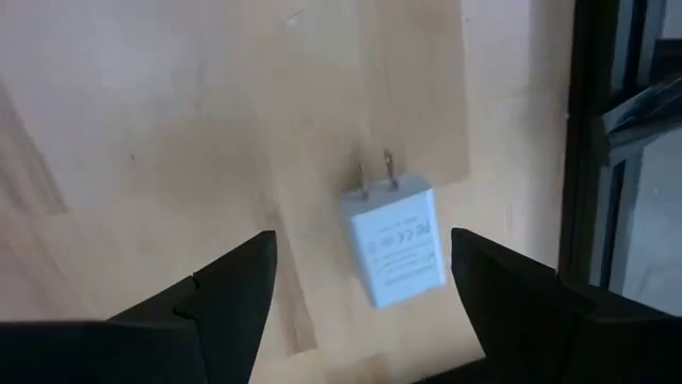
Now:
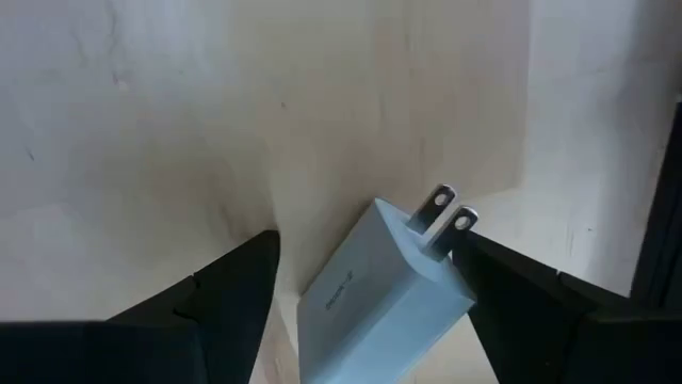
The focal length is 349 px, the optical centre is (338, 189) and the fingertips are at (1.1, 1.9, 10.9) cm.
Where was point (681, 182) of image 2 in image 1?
[575, 173]
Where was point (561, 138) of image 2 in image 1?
[493, 144]
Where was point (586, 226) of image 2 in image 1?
[519, 208]
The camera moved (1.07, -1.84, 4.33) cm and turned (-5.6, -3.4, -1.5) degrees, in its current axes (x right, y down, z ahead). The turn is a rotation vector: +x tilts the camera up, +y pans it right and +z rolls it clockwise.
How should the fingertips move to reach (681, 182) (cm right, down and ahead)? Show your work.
Match in image 1: (575, 173)
Lens distortion: small
Corrected for the turn = (575, 173) rotated by (5.6, 3.4, 1.5) degrees = (610, 144)
Disparity in x = 610 - 681 = -71 px
Pixels from centre = 610 - 338 = 272 px
Depth = (focal length * move right - pixels from centre * move ahead) / disparity = (349 * 1.07 - 272 * 4.33) / (-71) = (373.43 - 1177.76) / (-71) = -804.33 / (-71) = 11.3 cm
Right of the camera = (x - centre x) * depth / focal length = (681 - 338) * 11.3 / 349 = 11.1 cm
Down from the camera = (y - centre y) * depth / focal length = (182 - 189) * 11.3 / 349 = -0.2 cm
From the fingertips = (right, down, depth) - fingertips = (11.1, -0.2, 11.3) - (1.1, 1.9, 10.9) = (10.0, -2.1, 0.4) cm
Would the fingertips close on that exact spot? no
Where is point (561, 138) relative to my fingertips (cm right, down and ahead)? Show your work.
Match in image 1: (493, 144)
Lens distortion: small
Corrected for the turn = (493, 144) rotated by (5.6, 3.4, 1.5) degrees = (523, 111)
Disparity in x = 523 - 561 = -38 px
Pixels from centre = 523 - 338 = 185 px
Depth = (focal length * move right - pixels from centre * move ahead) / disparity = (349 * 1.07 - 185 * 4.33) / (-38) = (373.43 - 801.05) / (-38) = -427.62 / (-38) = 11.3 cm
Right of the camera = (x - centre x) * depth / focal length = (561 - 338) * 11.3 / 349 = 7.2 cm
Down from the camera = (y - centre y) * depth / focal length = (138 - 189) * 11.3 / 349 = -1.7 cm
From the fingertips = (right, down, depth) - fingertips = (7.2, -1.7, 11.3) - (1.1, 1.9, 10.9) = (6.1, -3.6, 0.4) cm
Would the fingertips close on that exact spot? no
